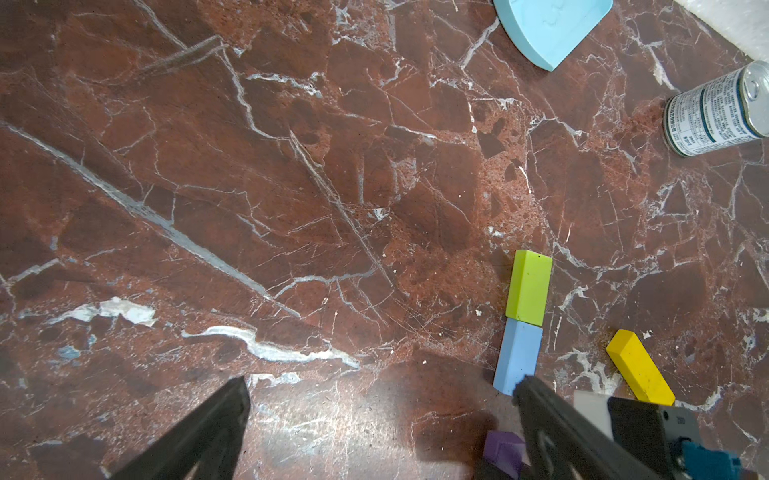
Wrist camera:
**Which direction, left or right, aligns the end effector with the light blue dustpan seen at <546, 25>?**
Right.

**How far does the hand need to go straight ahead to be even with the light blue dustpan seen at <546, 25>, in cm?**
28.1cm.

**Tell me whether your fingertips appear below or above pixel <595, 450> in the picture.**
Above.

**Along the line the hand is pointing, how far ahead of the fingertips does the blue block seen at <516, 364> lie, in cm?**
10.1cm.

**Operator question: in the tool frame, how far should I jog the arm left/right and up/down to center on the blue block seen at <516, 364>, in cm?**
Right by 11.7cm, down by 11.0cm.

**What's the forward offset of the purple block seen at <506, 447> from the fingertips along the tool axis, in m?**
0.062m.

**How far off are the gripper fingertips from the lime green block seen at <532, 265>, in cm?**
20.5cm.

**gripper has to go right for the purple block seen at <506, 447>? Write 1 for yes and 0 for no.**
1

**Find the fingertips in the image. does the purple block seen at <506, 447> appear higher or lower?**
Lower.

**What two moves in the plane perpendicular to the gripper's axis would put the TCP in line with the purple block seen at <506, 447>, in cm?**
Right by 10.1cm, down by 15.5cm.

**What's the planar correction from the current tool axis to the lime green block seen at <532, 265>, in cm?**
Right by 13.7cm, down by 4.3cm.

